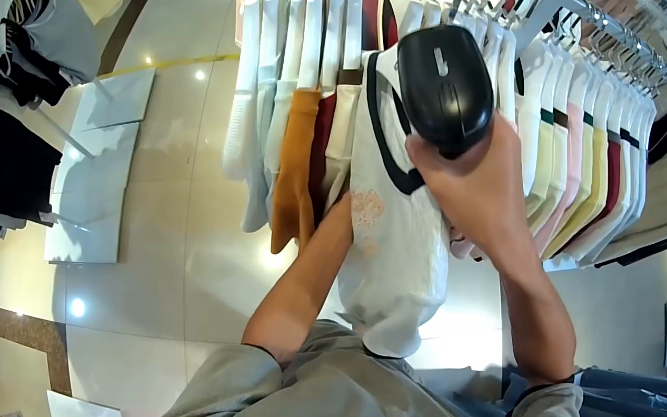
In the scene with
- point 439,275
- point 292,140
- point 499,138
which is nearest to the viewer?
point 499,138

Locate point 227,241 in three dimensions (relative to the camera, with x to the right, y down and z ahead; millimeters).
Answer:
(-532, 163, 1559)

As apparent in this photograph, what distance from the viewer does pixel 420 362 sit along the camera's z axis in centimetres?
148.6

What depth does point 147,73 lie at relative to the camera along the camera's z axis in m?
1.86

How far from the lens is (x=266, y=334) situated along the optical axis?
0.39m

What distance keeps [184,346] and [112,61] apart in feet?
7.33

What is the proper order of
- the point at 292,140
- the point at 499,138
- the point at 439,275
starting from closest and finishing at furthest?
the point at 499,138 → the point at 439,275 → the point at 292,140

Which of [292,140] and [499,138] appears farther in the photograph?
[292,140]

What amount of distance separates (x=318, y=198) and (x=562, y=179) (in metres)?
0.35

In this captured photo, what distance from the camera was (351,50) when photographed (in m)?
0.35

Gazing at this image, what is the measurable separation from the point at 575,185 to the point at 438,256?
0.33 metres

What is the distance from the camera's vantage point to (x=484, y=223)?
0.21 metres

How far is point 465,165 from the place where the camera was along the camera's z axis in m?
0.21

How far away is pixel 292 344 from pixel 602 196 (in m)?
0.52

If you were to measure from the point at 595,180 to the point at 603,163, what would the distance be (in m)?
0.03

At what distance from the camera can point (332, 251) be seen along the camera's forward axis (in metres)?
0.43

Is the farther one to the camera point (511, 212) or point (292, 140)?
point (292, 140)

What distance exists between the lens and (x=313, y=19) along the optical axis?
12.69 inches

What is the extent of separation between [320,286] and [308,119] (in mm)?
215

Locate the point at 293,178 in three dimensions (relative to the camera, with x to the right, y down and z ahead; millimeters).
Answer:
(-46, -35, 372)

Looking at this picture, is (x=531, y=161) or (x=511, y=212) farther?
(x=531, y=161)

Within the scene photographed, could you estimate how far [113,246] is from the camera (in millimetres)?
1488

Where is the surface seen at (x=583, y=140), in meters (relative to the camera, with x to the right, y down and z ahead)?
(0.377, -0.111, 0.375)
